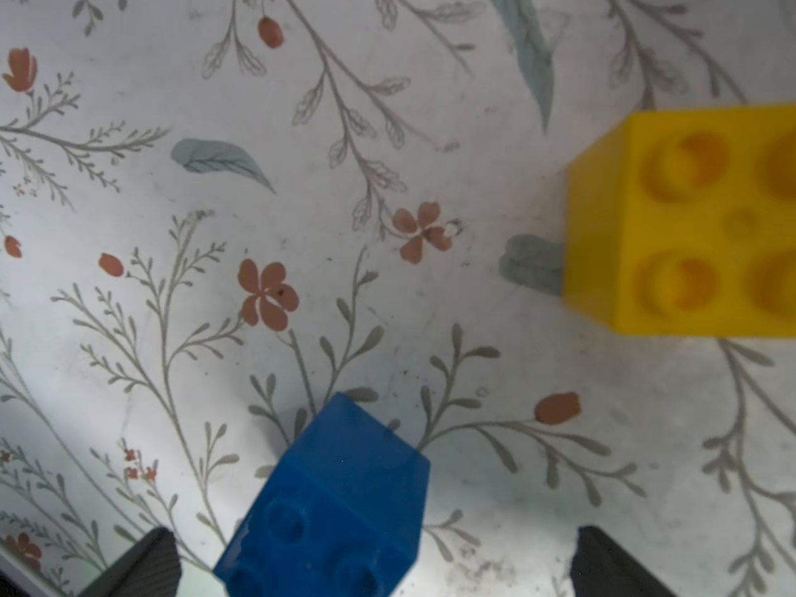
[request] How far are you from the small yellow brick at [721, 220]? Measure from the fingertips. (in millimeters) A rough figure will do.
[reply] 89
[request] how much do i slide the jaws over and up or down so they're lined up on the dark blue brick at [330, 520]
(in millimeters) A rough figure will do. Positive means left and down.
[reply] [8, -17]
[request] What's the depth to the dark blue brick at [330, 520] (millimeters)? A rough figure will do.
[reply] 82
